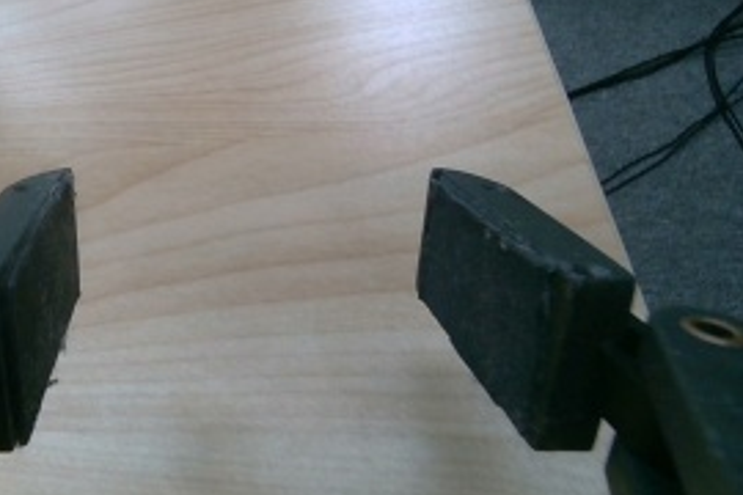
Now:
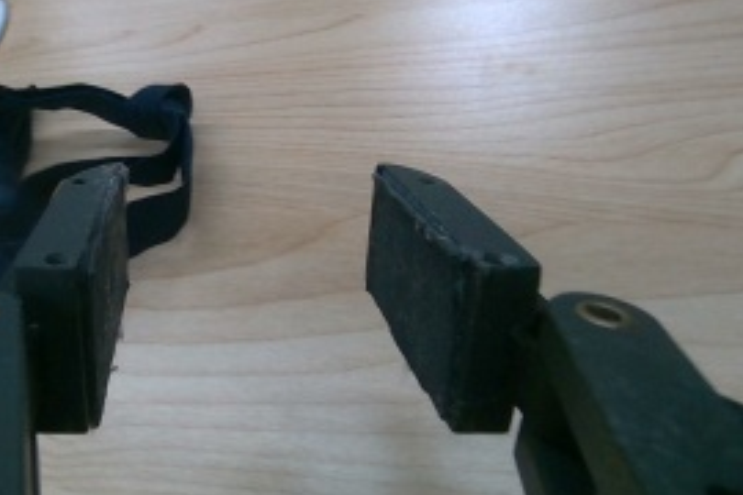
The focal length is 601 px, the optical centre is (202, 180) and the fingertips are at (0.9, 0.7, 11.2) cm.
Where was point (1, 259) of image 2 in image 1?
out of view
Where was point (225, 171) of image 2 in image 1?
out of view
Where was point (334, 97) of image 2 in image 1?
[83, 59]
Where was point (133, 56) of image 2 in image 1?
out of view
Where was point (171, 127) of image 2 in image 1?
out of view
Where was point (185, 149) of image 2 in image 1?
out of view
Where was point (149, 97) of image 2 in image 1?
out of view
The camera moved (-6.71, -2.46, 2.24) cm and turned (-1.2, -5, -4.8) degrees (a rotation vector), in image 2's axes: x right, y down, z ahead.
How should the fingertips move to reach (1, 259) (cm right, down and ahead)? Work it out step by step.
In image 1: out of view, so can't triangulate
Estimated depth: about 18.1 cm
Right of the camera = (x - centre x) * depth / focal length = (1 - 202) * 18.1 / 601 = -6.1 cm
Down from the camera = (y - centre y) * depth / focal length = (259 - 180) * 18.1 / 601 = 2.4 cm
From the fingertips = (right, down, depth) - fingertips = (-6.1, 2.4, 18.1) - (0.9, 0.7, 11.2) = (-7.0, 1.7, 6.9) cm
Between the fingers? no
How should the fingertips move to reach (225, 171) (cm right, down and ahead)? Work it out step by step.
In image 1: out of view, so can't triangulate
Estimated depth: about 19.7 cm
Right of the camera = (x - centre x) * depth / focal length = (225 - 202) * 19.7 / 601 = 0.8 cm
Down from the camera = (y - centre y) * depth / focal length = (171 - 180) * 19.7 / 601 = -0.3 cm
From the fingertips = (right, down, depth) - fingertips = (0.8, -0.3, 19.7) - (0.9, 0.7, 11.2) = (-0.1, -1.0, 8.5) cm
Between the fingers? no
